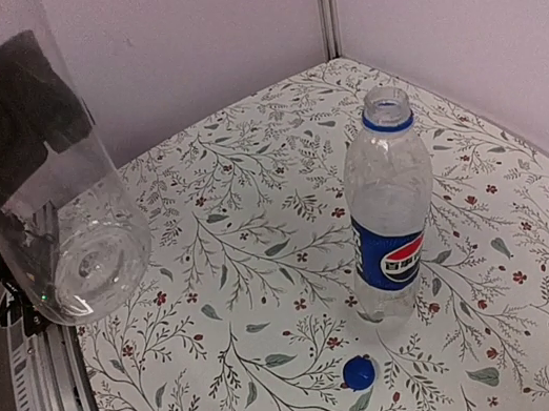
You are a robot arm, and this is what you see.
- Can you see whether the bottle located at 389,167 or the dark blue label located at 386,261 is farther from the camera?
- The dark blue label is deeper.
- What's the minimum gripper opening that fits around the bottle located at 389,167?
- I'd put it at 2.2 in.
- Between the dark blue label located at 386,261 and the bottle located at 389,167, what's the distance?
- roughly 3.3 in
